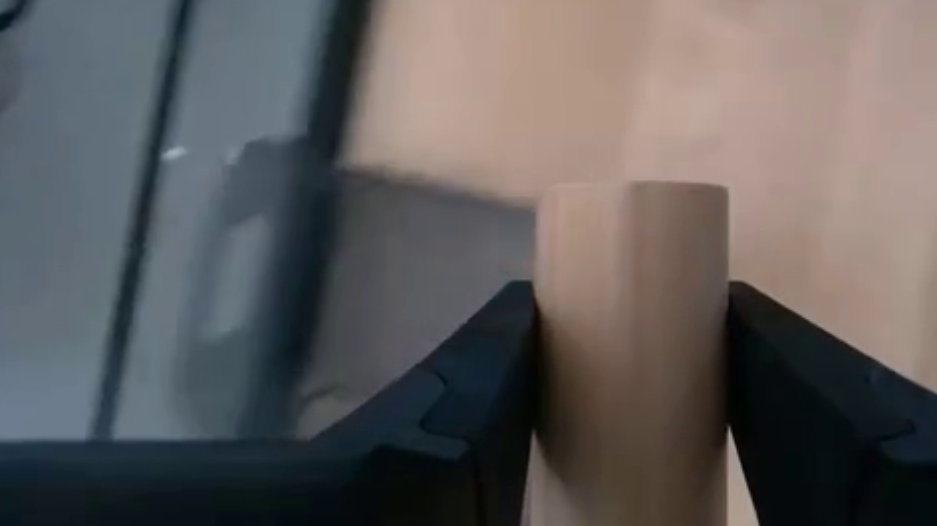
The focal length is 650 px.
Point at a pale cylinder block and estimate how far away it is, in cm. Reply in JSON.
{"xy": [634, 342], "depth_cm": 8.6}
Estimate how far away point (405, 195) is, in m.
0.350
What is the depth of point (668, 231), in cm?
8.7
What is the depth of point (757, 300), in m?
0.096
